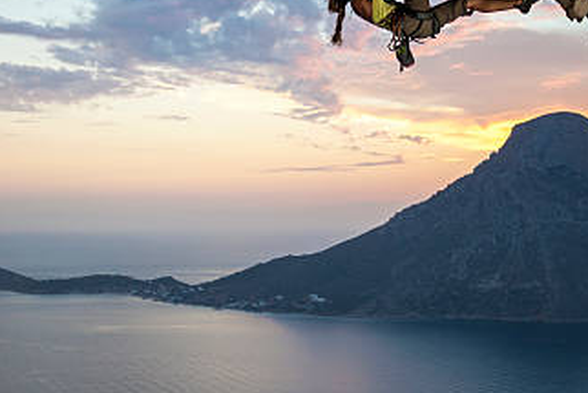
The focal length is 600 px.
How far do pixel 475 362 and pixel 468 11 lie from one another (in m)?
69.6

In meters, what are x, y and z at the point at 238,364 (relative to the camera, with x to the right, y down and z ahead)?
(-6.20, 18.47, 66.68)

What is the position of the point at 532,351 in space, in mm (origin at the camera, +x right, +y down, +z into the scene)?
(29541, 19237, 76207)

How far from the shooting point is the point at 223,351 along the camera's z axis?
7356 cm

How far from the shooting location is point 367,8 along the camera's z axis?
599 centimetres

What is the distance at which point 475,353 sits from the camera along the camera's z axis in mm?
75125

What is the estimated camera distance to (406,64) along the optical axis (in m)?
6.42

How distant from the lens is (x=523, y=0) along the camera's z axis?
6.34 m

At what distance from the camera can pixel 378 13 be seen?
19.8 ft

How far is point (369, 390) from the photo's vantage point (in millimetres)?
57574

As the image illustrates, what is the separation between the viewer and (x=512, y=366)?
2699 inches

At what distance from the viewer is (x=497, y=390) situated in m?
57.7

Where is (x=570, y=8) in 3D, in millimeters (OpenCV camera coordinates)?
(2964, -2024, 6519)
